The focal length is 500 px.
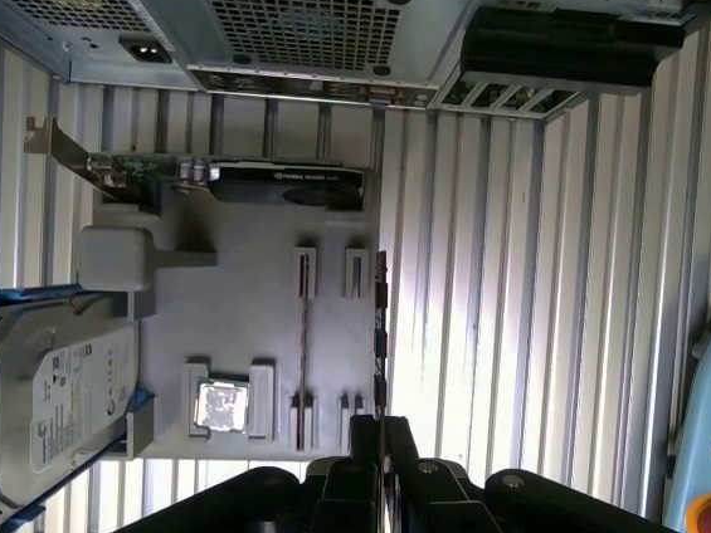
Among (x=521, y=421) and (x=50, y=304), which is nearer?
(x=50, y=304)

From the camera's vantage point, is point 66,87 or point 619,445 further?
point 619,445

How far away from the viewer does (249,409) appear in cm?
35.1

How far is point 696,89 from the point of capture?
1.224ft

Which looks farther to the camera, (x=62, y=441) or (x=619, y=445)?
(x=619, y=445)

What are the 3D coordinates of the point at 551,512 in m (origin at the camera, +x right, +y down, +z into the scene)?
(0.040, 0.050, 0.099)

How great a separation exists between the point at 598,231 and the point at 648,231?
0.039m

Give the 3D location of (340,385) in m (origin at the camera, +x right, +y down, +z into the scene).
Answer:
(-0.011, 0.087, 0.362)

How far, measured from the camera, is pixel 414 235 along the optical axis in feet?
1.196

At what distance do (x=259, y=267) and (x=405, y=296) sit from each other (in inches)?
4.25

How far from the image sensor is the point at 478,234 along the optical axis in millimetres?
367

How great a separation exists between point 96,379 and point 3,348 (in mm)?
83

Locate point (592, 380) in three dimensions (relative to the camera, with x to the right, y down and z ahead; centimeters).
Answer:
(17.9, 8.6, 37.7)

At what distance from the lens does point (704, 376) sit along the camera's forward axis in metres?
0.351

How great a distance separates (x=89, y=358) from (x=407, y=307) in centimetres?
21.1

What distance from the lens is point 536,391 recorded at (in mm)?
374

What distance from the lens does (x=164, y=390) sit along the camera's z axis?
35.6 cm

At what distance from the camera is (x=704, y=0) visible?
0.199 m

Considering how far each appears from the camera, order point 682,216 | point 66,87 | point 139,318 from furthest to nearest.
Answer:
point 682,216 > point 66,87 > point 139,318

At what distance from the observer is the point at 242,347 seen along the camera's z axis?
357mm

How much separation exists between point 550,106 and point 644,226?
0.411 ft

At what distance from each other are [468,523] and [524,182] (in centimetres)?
31.7

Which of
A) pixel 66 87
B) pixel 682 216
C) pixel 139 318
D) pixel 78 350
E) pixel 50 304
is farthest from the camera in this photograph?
pixel 682 216
